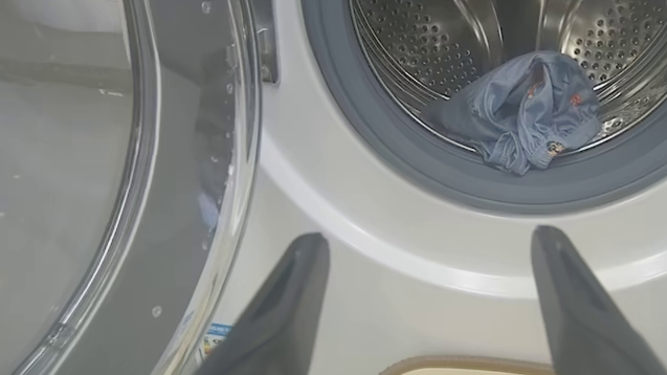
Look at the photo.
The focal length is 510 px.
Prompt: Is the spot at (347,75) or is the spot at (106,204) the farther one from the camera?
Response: the spot at (347,75)

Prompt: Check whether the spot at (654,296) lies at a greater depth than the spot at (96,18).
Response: yes

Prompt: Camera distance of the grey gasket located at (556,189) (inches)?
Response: ~15.3 inches

